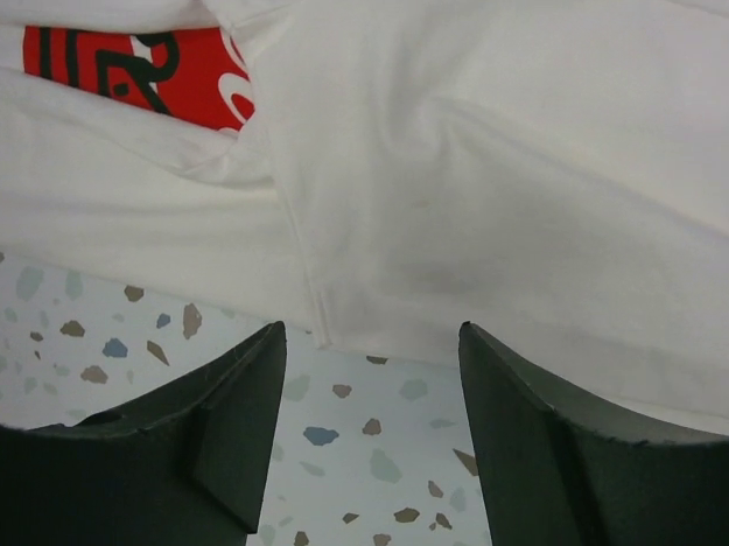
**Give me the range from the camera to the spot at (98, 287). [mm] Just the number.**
269

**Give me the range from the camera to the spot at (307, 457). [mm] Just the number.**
247

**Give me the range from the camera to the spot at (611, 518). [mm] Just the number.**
58

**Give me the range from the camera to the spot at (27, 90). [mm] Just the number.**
257

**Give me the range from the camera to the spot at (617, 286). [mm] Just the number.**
186

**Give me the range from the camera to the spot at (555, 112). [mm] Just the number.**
181

